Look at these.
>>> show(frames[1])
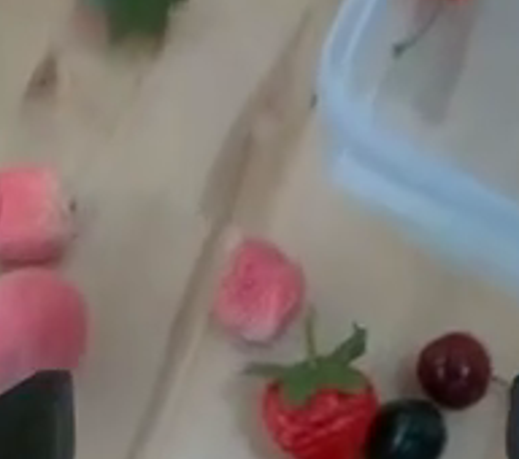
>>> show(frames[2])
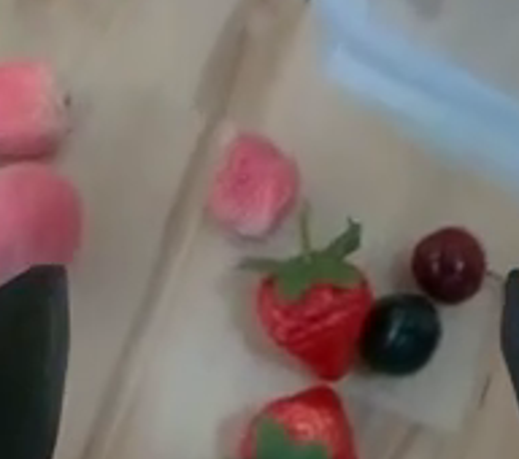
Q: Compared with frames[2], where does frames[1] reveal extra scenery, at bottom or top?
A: Top
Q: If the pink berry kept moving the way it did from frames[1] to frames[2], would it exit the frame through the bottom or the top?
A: The top
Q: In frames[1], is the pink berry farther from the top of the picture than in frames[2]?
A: Yes
